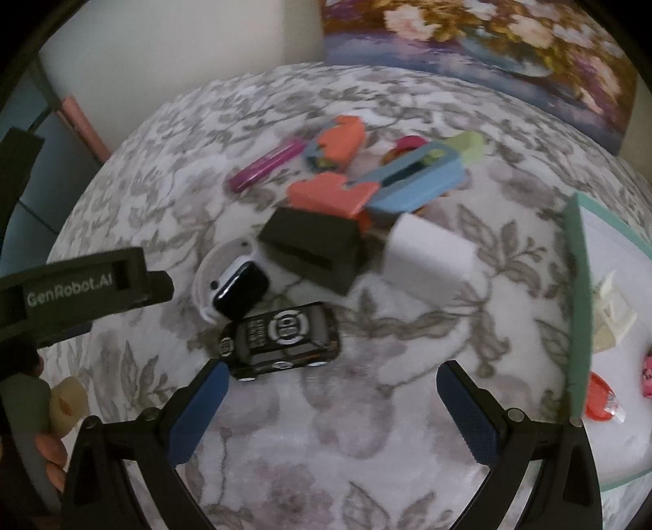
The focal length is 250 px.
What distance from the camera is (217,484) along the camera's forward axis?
11.2 centimetres

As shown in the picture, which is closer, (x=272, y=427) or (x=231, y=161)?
(x=272, y=427)

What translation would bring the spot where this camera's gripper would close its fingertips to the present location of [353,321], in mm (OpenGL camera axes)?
(12, 16, -15)

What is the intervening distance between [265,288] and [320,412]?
83mm

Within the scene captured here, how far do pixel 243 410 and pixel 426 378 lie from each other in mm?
108

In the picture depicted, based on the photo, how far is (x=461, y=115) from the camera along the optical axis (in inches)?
8.34

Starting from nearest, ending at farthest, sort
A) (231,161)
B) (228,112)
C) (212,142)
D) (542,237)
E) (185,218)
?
1. (542,237)
2. (185,218)
3. (231,161)
4. (212,142)
5. (228,112)

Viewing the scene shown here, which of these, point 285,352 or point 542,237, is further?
point 542,237

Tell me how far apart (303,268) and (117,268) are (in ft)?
0.31

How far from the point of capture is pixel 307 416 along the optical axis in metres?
0.13

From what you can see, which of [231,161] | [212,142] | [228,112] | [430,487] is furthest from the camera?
[228,112]

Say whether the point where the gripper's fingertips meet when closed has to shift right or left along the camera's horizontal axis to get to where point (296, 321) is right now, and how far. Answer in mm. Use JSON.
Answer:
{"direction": "left", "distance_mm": 18}

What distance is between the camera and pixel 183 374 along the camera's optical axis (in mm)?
145

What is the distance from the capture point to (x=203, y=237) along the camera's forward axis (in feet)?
0.62

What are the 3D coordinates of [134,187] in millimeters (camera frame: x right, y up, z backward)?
(-285, 145, -260)

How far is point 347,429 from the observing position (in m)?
0.12

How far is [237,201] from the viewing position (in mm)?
199

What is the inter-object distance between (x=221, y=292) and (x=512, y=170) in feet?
0.86

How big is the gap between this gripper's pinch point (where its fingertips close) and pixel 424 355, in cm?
5.2

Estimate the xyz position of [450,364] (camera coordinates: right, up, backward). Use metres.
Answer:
(0.052, -0.034, -0.097)

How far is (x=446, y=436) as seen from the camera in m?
0.11

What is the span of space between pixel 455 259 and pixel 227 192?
197 mm

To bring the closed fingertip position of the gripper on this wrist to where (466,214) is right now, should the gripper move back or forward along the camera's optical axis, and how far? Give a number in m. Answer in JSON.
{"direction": "forward", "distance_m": 0.031}

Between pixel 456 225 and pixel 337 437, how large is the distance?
157 millimetres

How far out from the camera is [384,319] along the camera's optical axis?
142 millimetres

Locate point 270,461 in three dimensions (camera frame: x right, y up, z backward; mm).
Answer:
(-35, -101, -117)

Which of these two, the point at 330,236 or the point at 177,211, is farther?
the point at 177,211
